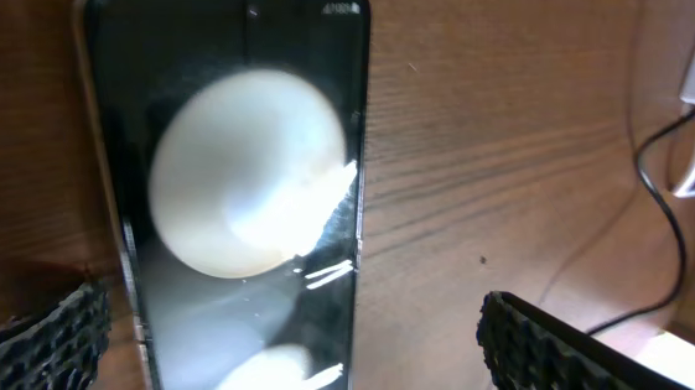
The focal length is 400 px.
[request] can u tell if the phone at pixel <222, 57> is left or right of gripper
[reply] Left.
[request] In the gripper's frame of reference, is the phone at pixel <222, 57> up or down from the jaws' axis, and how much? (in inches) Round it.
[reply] 2 inches up.
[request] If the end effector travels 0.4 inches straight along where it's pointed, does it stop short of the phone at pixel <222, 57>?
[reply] Yes.
